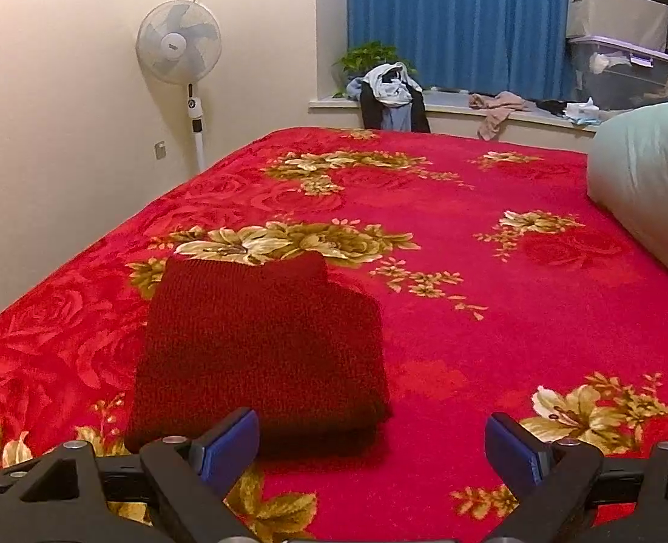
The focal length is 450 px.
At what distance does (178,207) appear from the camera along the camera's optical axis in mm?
1062

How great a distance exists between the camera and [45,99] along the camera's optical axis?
145.4 centimetres

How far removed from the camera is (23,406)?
469 millimetres

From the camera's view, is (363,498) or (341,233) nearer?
(363,498)

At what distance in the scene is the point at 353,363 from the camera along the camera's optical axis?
1.378 feet

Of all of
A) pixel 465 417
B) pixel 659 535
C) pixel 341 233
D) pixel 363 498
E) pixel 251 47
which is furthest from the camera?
pixel 251 47

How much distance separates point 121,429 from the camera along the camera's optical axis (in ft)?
1.469

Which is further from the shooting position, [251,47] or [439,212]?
[251,47]

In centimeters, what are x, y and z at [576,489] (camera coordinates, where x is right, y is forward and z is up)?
(4.3, 6.6, -3.8)

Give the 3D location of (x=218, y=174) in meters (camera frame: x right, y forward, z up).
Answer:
(-0.338, 1.276, 0.284)

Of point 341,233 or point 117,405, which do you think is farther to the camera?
point 341,233

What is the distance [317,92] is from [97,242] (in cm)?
162.0

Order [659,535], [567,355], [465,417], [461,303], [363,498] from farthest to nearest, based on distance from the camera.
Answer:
[461,303] > [567,355] > [465,417] > [363,498] > [659,535]

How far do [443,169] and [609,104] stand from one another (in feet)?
4.368

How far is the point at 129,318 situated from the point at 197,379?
11.36 inches

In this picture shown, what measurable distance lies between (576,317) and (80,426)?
697mm

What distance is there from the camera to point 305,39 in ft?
6.863

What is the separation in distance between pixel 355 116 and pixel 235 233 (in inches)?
60.23

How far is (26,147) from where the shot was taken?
1.420 meters

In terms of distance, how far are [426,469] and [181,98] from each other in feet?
7.563

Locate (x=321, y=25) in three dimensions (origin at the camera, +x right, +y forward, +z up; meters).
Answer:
(-0.089, 2.151, 1.302)

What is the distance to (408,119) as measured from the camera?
2104 millimetres

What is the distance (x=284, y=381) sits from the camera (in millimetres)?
412
